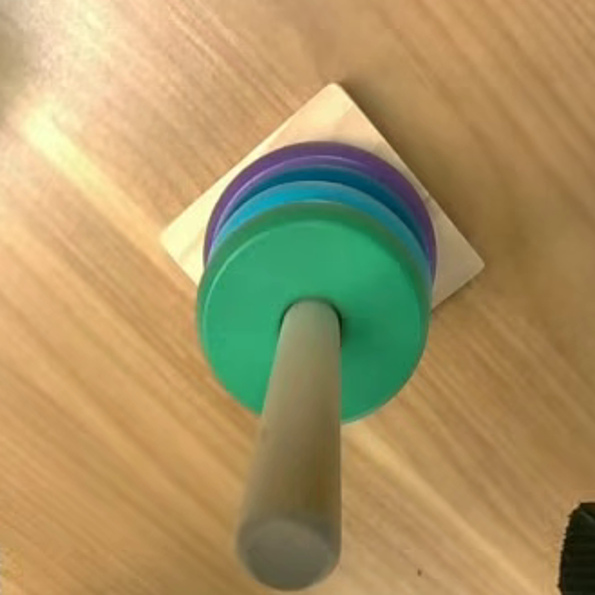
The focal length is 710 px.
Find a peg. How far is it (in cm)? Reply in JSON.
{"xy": [292, 469], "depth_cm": 9.8}
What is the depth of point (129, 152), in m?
0.263
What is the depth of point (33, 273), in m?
0.279
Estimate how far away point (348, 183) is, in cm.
20.5
